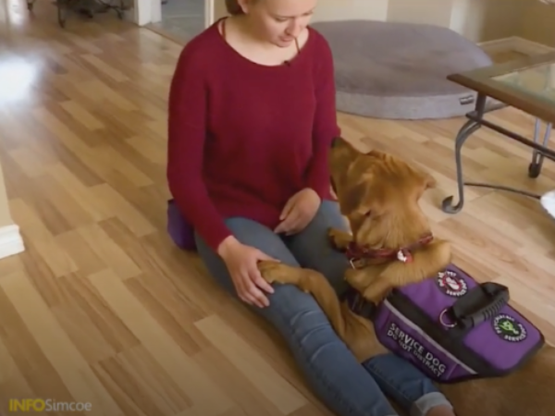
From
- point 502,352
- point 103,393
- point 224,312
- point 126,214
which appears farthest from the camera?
point 126,214

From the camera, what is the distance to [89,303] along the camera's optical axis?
1.66 meters

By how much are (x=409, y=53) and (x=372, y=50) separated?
0.59 ft

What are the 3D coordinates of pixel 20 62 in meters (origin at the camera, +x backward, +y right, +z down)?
(-3.38, -1.32, -0.75)

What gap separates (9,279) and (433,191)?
4.58 feet

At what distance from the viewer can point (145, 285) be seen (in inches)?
68.6

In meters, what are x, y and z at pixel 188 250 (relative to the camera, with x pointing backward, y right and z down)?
(-1.88, -0.26, 0.12)

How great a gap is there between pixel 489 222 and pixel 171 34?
8.05 ft

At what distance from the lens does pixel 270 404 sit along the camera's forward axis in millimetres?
1405

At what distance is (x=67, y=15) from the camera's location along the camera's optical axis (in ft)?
13.9

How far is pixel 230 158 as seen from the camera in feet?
5.27

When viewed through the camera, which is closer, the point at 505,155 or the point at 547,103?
the point at 547,103

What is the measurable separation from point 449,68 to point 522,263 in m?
1.40

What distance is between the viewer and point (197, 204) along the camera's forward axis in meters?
1.52

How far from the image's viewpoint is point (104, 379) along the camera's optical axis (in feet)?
4.72

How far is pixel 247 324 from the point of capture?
1.63 metres

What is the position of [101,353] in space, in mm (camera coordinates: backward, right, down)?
(-1508, -404, 334)

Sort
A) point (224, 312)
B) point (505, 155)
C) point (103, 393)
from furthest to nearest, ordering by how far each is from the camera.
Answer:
1. point (505, 155)
2. point (224, 312)
3. point (103, 393)

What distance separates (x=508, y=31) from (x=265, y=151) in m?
3.10

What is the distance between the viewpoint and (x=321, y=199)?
167 cm

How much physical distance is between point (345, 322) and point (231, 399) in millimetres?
295

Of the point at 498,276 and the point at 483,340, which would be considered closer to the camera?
the point at 483,340
